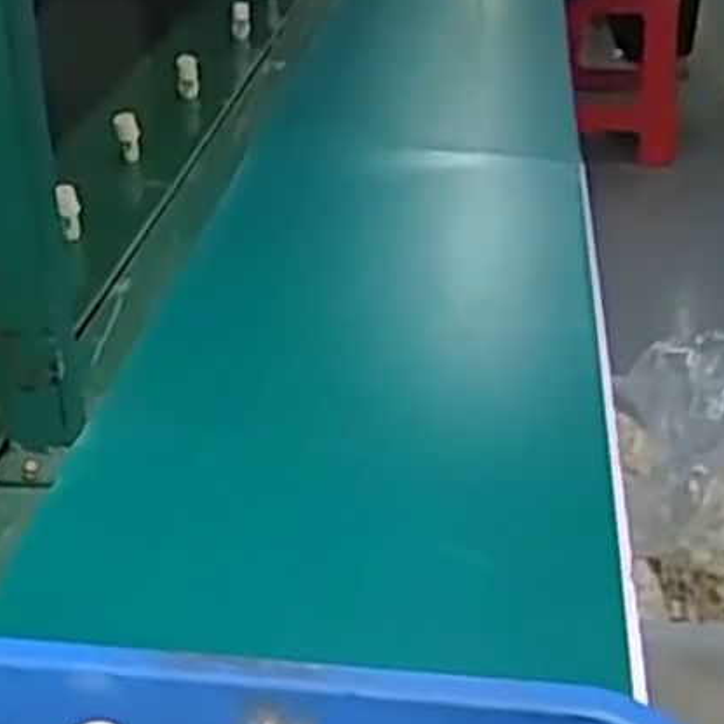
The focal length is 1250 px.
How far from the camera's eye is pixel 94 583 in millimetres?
1003

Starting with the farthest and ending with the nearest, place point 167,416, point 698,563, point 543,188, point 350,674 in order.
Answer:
point 698,563 → point 543,188 → point 167,416 → point 350,674

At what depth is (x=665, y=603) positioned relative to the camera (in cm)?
134.8

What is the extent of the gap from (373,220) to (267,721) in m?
0.658

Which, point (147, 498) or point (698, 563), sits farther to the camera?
point (698, 563)

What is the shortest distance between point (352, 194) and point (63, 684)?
0.668 meters

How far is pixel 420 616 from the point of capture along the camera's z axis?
105.5cm

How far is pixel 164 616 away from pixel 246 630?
7.1 centimetres

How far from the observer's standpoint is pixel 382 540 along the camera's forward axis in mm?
1052

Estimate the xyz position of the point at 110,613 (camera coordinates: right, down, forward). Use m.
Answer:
(-0.207, 0.207, 1.007)

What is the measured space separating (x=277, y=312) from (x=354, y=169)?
164 millimetres

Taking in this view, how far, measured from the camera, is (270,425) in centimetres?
101.0

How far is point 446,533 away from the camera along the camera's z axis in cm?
105.9

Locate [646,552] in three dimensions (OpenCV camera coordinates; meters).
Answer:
(0.292, 0.197, 1.297)

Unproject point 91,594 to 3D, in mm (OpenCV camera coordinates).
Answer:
(-222, 190, 1003)

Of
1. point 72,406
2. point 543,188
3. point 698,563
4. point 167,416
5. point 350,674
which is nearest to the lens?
point 350,674

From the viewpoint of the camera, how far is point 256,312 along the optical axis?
1017mm

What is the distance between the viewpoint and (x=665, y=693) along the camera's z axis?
49.68 inches

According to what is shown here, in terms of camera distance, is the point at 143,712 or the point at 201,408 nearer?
the point at 143,712

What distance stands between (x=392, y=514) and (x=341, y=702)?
56.5 centimetres

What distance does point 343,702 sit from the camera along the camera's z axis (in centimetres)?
48.9

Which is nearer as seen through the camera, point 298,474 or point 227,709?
point 227,709

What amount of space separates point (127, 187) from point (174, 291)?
258mm
